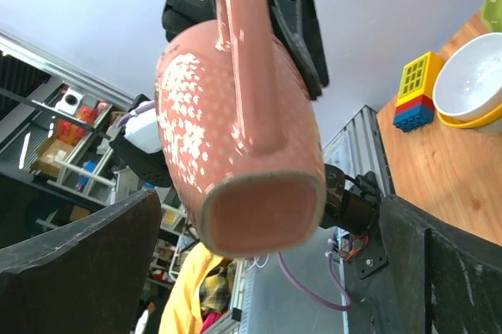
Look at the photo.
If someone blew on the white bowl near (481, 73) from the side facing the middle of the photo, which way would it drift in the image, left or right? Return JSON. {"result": "right"}
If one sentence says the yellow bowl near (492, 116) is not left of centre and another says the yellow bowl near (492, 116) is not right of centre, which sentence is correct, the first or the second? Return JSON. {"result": "the first"}
